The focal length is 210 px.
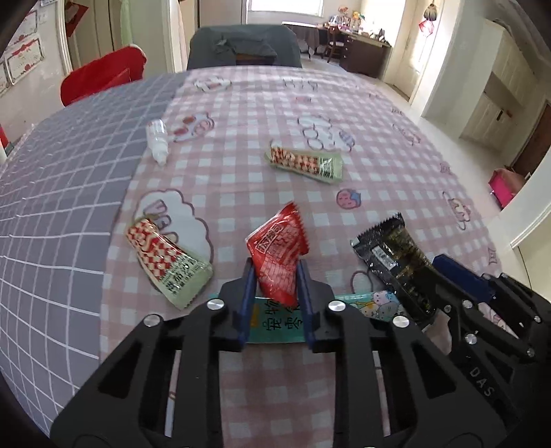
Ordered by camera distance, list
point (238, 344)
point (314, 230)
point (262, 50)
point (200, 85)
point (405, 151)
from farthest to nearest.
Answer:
point (262, 50) > point (200, 85) > point (405, 151) > point (314, 230) > point (238, 344)

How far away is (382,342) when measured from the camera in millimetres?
61

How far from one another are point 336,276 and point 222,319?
91 millimetres

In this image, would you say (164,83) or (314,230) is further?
(164,83)

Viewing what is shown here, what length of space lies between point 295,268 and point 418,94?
3.377 m

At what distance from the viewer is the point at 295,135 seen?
0.232 metres

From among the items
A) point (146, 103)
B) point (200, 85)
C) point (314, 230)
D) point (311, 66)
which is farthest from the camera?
point (311, 66)

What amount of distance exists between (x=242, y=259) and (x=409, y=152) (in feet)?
0.843

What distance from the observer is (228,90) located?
29.9cm

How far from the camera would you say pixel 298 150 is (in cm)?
21.3

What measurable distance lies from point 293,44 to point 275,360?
1.056 m

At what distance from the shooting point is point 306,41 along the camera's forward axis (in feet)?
9.137

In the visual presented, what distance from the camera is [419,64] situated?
217.5cm

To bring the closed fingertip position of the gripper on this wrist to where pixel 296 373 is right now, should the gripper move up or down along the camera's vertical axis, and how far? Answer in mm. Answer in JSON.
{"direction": "down", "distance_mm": 60}

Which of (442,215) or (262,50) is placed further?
(262,50)

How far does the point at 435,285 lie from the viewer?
0.341 feet

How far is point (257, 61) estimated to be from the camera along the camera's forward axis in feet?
2.590

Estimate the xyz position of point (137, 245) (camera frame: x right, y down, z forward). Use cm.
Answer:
(-10.1, 2.3, 12.9)

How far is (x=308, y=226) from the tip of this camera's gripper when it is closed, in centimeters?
4.7

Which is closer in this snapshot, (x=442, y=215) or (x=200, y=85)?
(x=442, y=215)

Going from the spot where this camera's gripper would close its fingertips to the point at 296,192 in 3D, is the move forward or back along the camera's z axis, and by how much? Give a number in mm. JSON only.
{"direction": "forward", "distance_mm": 50}

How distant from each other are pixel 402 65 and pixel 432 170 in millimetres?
3972

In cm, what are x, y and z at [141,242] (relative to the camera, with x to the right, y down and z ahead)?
(-9.6, 2.1, 12.9)

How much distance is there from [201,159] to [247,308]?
161mm

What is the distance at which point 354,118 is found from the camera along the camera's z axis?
27.6 cm

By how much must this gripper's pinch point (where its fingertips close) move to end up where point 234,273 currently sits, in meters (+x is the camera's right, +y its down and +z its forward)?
(-0.028, 0.005, 0.005)

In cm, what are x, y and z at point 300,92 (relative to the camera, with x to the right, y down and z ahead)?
(3.9, -20.0, 31.3)
